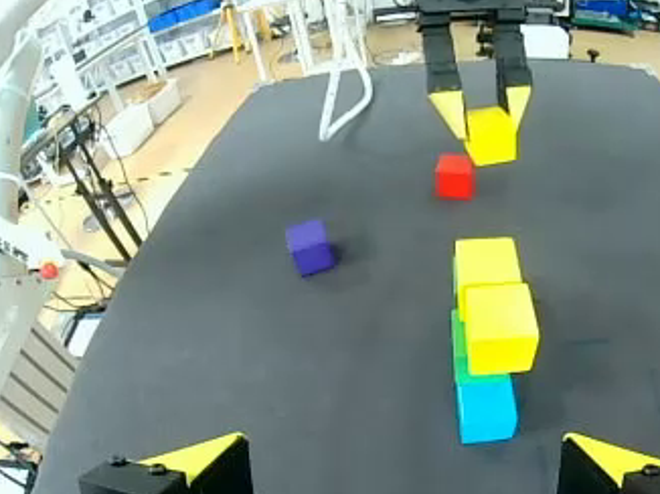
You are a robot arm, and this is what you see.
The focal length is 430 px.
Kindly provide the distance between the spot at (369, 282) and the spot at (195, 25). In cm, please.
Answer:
469.3 centimetres
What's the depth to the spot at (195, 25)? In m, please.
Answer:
4.033 metres
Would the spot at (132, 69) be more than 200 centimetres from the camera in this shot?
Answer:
Yep
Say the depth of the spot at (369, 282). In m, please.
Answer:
0.326 metres
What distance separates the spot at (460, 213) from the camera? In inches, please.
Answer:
14.2 inches
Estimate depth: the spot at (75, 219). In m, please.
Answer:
2.384 metres
